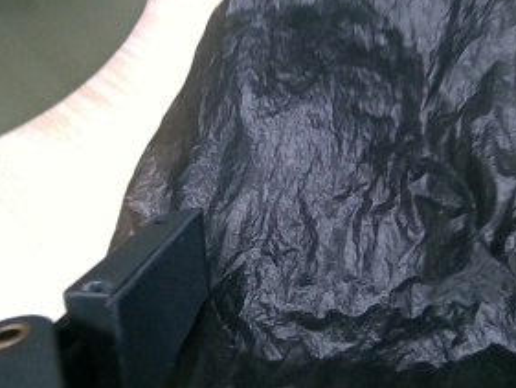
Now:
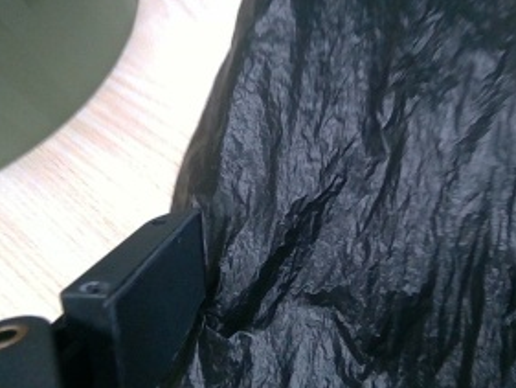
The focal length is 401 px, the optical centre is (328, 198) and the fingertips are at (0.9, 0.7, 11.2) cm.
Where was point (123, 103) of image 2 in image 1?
[130, 72]
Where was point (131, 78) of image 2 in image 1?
[138, 50]
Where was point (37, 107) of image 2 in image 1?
[54, 74]
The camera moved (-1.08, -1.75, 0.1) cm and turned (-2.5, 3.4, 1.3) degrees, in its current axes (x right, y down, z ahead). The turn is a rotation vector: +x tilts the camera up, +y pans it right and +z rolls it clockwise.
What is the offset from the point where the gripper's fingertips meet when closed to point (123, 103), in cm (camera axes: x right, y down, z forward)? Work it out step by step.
Match in image 1: (130, 72)
Lens distortion: small
Without the rotation = (130, 72) rotated by (2.5, -3.4, -1.3) degrees = (93, 53)
Shift in y = 53 − 103 = -50 px
Pixels from centre = 53 − 198 = -145 px
Depth = (focal length × move down − pixels from centre × move ahead) / shift = (401 × (-1.75) − (-145) × 0.1) / (-50) = (-701.75 − (-14.5)) / (-50) = -687.25 / (-50) = 13.7 cm
Right of the camera = (x − centre x) × depth / focal length = (123 − 328) × 13.7 / 401 = -7.0 cm
Down from the camera = (y − centre y) × depth / focal length = (103 − 198) × 13.7 / 401 = -3.2 cm
From the fingertips = (right, down, depth) − fingertips = (-7.0, -3.2, 13.7) − (0.9, 0.7, 11.2) = (-7.9, -3.9, 2.5) cm
Is that point where the fingertips would close? no
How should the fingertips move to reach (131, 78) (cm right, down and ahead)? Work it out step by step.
Match in image 1: (138, 50)
Lens distortion: small
Without the rotation = (138, 50) rotated by (2.5, -3.4, -1.3) degrees = (101, 30)
Shift in y = 30 − 78 = -48 px
Pixels from centre = 30 − 198 = -168 px
Depth = (focal length × move down − pixels from centre × move ahead) / shift = (401 × (-1.75) − (-168) × 0.1) / (-48) = (-701.75 − (-16.8)) / (-48) = -684.95 / (-48) = 14.3 cm
Right of the camera = (x − centre x) × depth / focal length = (131 − 328) × 14.3 / 401 = -7.0 cm
Down from the camera = (y − centre y) × depth / focal length = (78 − 198) × 14.3 / 401 = -4.3 cm
From the fingertips = (right, down, depth) − fingertips = (-7.0, -4.3, 14.3) − (0.9, 0.7, 11.2) = (-7.9, -5.0, 3.1) cm
Is that point where the fingertips would close? no
